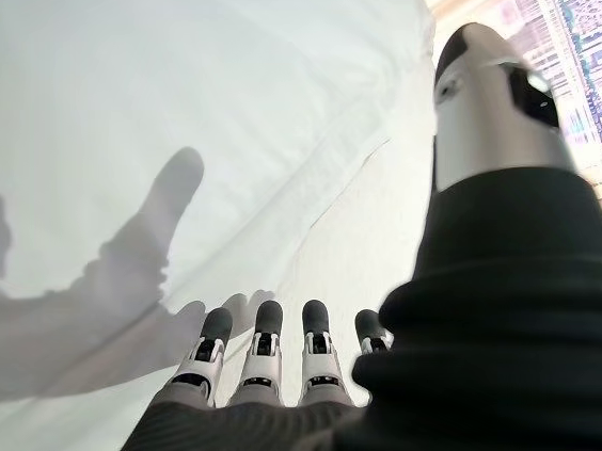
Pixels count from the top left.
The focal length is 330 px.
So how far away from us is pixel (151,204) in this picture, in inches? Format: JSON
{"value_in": 6.3}

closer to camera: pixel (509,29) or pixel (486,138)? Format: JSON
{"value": "pixel (486,138)"}

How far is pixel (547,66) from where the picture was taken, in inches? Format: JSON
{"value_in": 66.2}

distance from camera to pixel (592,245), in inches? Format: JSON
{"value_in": 1.9}

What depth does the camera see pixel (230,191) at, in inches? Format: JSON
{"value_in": 7.5}

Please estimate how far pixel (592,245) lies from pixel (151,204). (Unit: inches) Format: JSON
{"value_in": 6.4}

